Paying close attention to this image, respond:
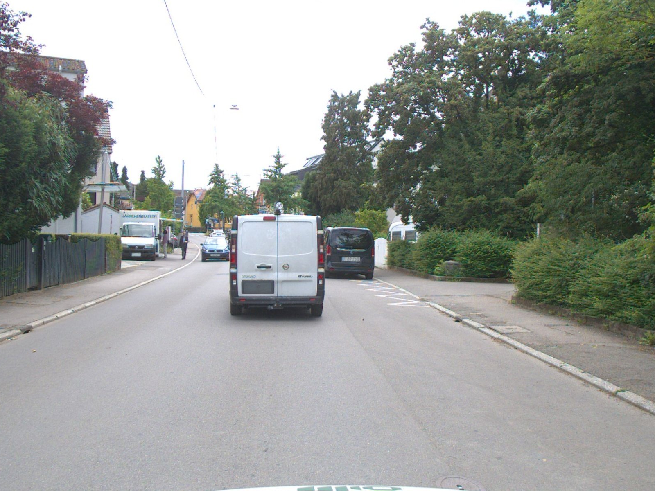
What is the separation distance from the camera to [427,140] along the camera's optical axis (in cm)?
2741

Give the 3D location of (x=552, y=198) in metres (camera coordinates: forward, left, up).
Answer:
(14.63, -4.94, 0.98)

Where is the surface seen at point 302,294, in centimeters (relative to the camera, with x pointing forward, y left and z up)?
(1221, 46, -86)

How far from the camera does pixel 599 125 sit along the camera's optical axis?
15317mm

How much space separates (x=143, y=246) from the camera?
3643cm

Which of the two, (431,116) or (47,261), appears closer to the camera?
(47,261)

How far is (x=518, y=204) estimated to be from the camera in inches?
998

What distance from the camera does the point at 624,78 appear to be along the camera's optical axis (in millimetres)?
15505

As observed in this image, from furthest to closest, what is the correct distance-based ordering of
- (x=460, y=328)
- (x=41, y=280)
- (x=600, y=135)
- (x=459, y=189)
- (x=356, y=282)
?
(x=459, y=189), (x=356, y=282), (x=41, y=280), (x=600, y=135), (x=460, y=328)

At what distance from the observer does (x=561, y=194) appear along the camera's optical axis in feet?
49.0

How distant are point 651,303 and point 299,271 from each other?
588 cm

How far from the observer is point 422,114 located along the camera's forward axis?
29.0 meters

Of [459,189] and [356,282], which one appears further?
[459,189]

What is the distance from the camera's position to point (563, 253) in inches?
554

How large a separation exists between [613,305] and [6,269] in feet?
42.3

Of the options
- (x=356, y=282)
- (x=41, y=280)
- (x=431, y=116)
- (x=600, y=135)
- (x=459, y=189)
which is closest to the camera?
(x=600, y=135)

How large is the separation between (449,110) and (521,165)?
3.58 meters

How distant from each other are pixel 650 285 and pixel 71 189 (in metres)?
13.8

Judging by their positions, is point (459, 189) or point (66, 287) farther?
point (459, 189)

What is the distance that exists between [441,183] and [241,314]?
1575 centimetres

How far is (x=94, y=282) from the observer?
20.3 metres

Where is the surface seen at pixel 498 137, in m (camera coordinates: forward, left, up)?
(30.51, -7.83, 4.72)

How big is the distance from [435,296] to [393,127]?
11.4 metres
